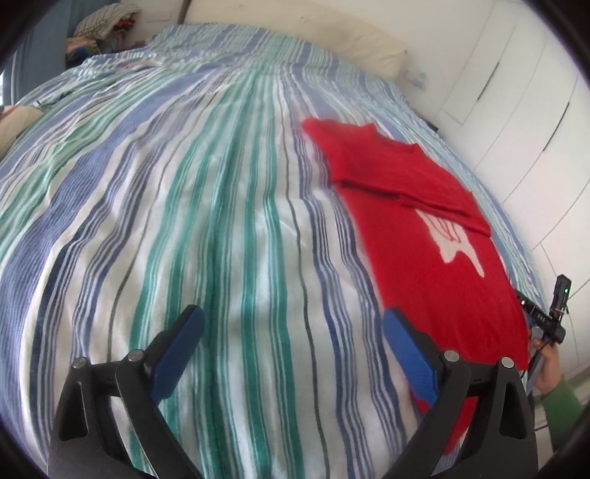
[INFO] point (180, 373) camera range: 74 millimeters
[INFO] point (304, 141) depth (from camera): 286 millimeters
[INFO] distance camera to point (389, 209): 245 millimeters
[INFO] Euclidean distance the striped bed cover at (206, 228) to the red knitted sweater at (423, 236): 229 millimeters
[INFO] dist point (474, 178) to the white motif at (457, 239): 544 millimeters
[INFO] depth to the striped bed cover at (206, 228): 149 millimeters
